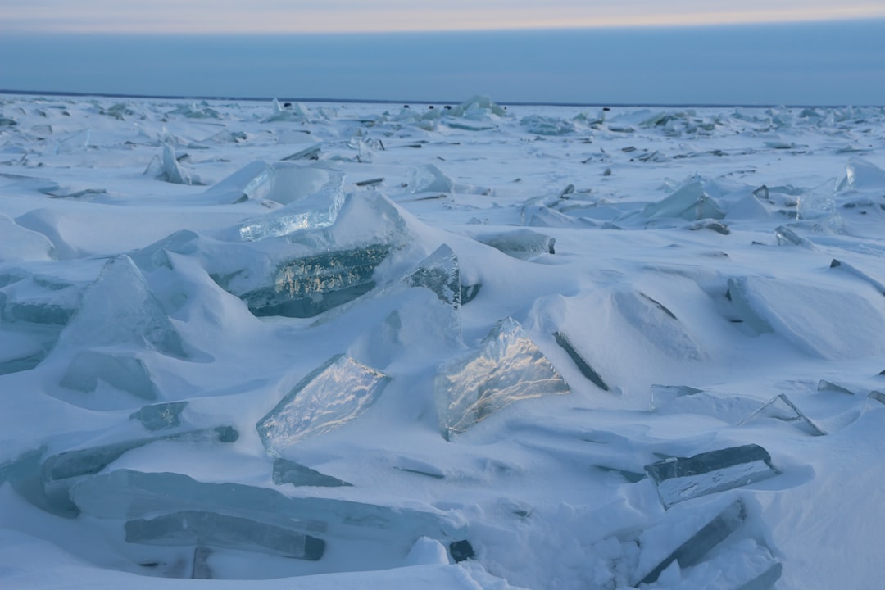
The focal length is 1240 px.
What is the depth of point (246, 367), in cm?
414.4
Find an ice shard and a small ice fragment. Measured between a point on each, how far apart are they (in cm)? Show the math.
Ice shard: pixel (251, 506), depth: about 341.3 cm
Small ice fragment: pixel (224, 534), depth: about 340.4 cm
Difference in the image plane: about 10.6 cm
Depth difference = 341.3 - 340.4 = 0.9 cm
Distance = sqrt(difference in the image plane^2 + depth difference^2) = sqrt(10.6^2 + 0.9^2) = 10.6 cm
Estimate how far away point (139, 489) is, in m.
3.428
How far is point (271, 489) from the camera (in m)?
3.420
